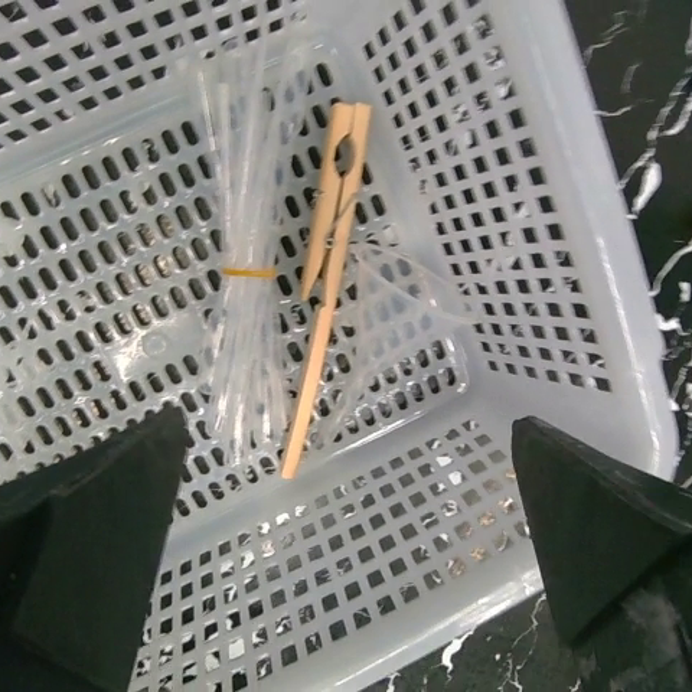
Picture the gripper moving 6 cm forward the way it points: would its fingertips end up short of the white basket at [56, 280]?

yep

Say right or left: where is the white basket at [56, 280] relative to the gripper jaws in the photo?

left

